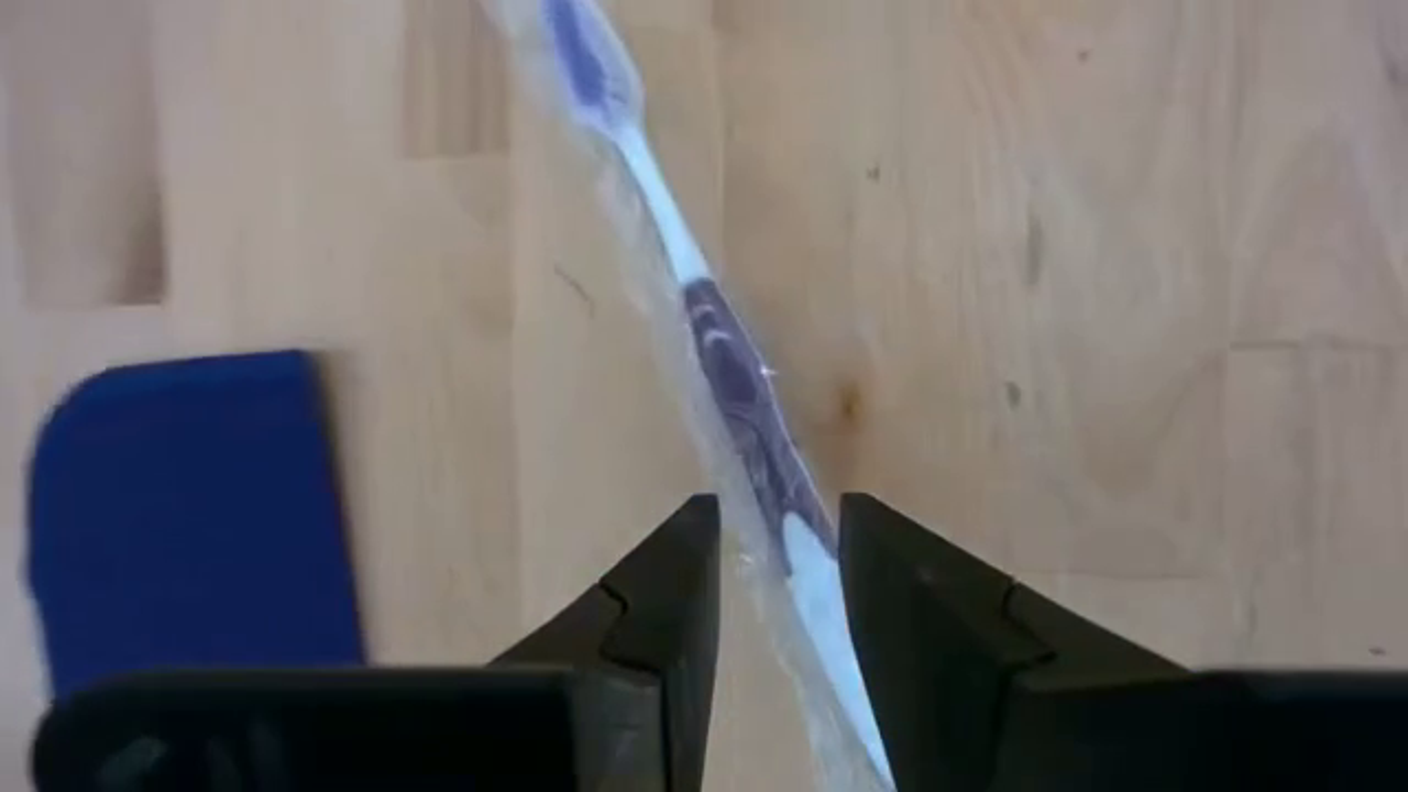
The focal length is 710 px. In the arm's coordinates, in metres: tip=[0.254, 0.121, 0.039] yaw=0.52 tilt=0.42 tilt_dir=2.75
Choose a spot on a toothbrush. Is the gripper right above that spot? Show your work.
Toothbrush: pixel (658, 210)
Where the gripper would land: (803, 489)
Gap right in the picture ≈ -0.030 m
Gap up in the picture ≈ 0.055 m
Picture right, in the arm's axes = (cos(yaw), sin(yaw)) = (cos(0.52), sin(0.52)) = (0.868, 0.497)
Picture up, in the arm's axes = (-sin(yaw), cos(yaw)) = (-0.497, 0.868)
Move = gap right × picture right + gap up × picture up = -0.030 × (0.868, 0.497) + 0.055 × (-0.497, 0.868) = (-0.053, 0.033) m
New position = tip + move = (0.254, 0.121) + (-0.053, 0.033) = (0.201, 0.154) m
Distance to move = √((-0.053)² + 0.033²) = 0.062 m
Lined up (within 0.02 m)? 0.062 ≥ 0.02, so no
